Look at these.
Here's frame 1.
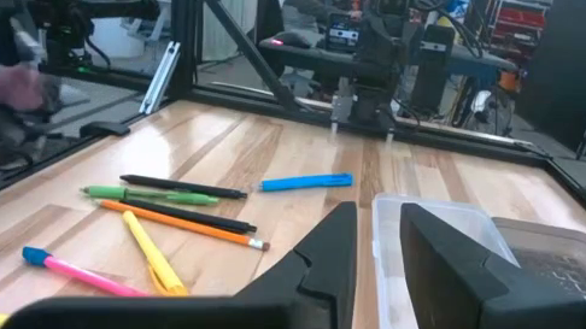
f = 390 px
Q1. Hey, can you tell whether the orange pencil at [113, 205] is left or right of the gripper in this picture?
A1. left

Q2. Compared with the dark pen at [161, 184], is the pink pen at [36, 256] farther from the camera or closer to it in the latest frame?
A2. closer

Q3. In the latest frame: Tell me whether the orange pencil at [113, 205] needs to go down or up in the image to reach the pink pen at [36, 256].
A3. down

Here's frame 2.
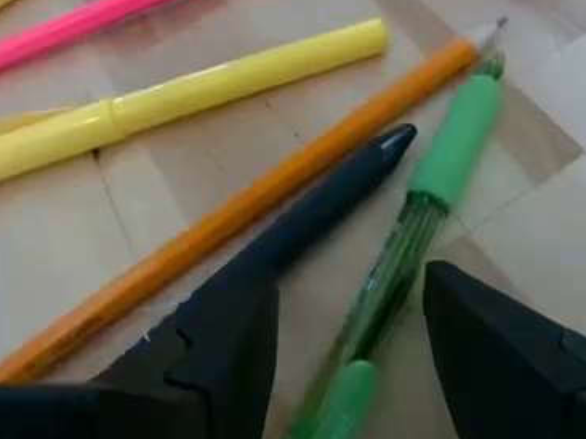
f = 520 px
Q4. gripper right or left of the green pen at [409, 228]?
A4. left

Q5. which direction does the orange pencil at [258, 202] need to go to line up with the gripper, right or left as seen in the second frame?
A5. right

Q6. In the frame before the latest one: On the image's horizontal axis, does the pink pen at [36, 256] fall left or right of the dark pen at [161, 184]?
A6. left

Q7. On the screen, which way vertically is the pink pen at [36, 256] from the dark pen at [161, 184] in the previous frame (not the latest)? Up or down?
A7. down

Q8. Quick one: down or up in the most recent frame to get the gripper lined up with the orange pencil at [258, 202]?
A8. up

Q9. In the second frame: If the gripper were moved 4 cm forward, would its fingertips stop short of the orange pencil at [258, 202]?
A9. nope

